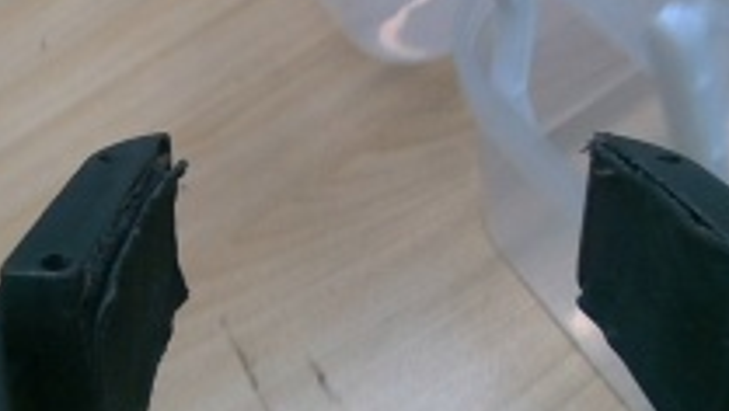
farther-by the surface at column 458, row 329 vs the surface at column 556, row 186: 85 mm.
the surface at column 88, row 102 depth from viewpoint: 326 mm.
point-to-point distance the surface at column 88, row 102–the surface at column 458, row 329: 188 mm.
